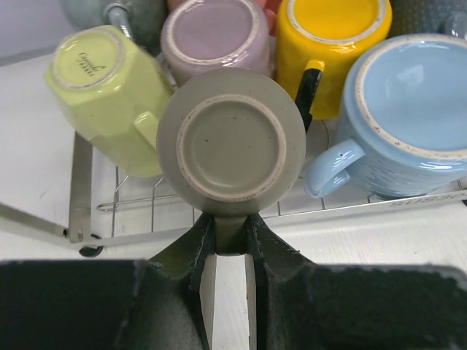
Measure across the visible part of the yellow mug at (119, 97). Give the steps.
Physical size ≈ 7.3 cm
Edge pixels: (85, 138), (153, 58)
Size in pixels = √((153 − 85)² + (138 − 58)²) = 105 px
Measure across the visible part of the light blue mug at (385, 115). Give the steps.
Physical size ≈ 11.0 cm
Edge pixels: (385, 41), (385, 197)
Size in pixels = 197 − 41 = 156 px
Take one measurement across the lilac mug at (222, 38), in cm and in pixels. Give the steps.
Physical size ≈ 8.0 cm
Edge pixels: (161, 45), (267, 34)
Size in pixels = √((267 − 161)² + (45 − 34)²) = 107 px
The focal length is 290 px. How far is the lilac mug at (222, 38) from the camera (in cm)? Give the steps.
Depth = focal length × physical size / size in pixels = 290 × 8.0 / 107 = 21.7 cm
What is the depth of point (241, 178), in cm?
10.9
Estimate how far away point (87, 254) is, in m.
0.283
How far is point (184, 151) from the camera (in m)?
0.105
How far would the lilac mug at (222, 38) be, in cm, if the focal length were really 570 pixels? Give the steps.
Depth = focal length × physical size / size in pixels = 570 × 8.0 / 107 = 42.6 cm
